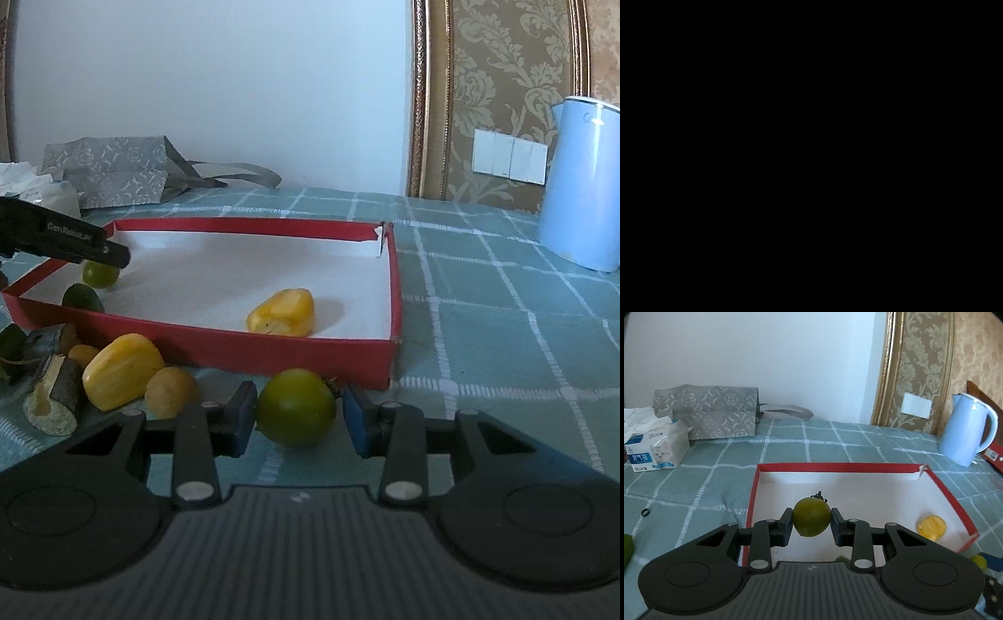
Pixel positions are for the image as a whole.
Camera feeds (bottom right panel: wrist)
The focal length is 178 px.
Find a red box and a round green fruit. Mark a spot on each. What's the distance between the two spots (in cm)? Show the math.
Red box: at (837, 467), depth ≈ 28.8 cm
Round green fruit: at (811, 519), depth ≈ 13.2 cm
Gap in the image plane ≈ 5.9 cm
Depth gap = 28.8 - 13.2 = 15.6 cm
Distance = sqrt(gap in the image plane^2 + depth gap^2) = sqrt(5.9^2 + 15.6^2) = 16.7 cm
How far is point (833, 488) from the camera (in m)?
0.279
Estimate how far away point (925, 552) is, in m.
0.059
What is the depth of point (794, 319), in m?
0.491
